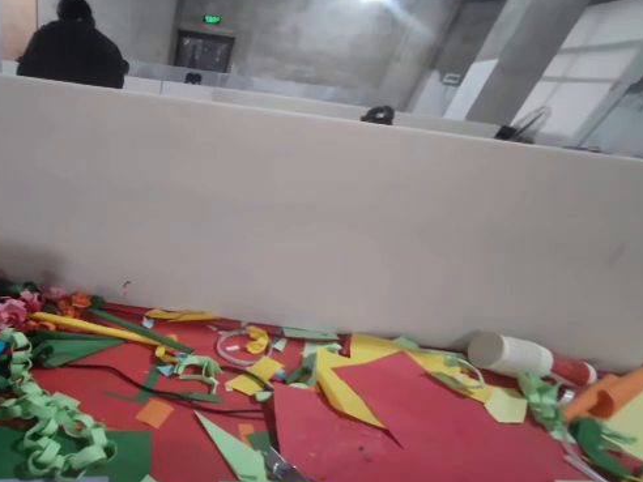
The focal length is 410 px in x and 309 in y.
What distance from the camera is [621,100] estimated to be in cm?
593.8

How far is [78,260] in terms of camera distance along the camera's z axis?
0.538m

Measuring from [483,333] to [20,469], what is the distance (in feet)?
2.184

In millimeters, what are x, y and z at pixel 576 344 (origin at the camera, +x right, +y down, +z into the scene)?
(389, 226, 824)

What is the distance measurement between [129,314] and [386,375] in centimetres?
37.9

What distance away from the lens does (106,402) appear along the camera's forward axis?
0.408 meters

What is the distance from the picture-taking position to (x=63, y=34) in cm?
174.8

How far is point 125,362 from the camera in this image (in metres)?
0.472

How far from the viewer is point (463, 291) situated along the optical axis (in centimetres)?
71.0

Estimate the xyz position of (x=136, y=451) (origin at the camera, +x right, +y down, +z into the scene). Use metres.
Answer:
(-0.177, 0.275, 0.361)

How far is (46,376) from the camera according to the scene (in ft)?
1.350

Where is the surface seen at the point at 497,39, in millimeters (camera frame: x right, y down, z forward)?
(1431, -2334, 4340)

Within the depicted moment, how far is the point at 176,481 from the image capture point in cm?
35.1

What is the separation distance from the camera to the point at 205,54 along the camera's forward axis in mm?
5741

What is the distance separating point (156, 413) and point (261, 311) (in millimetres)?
270
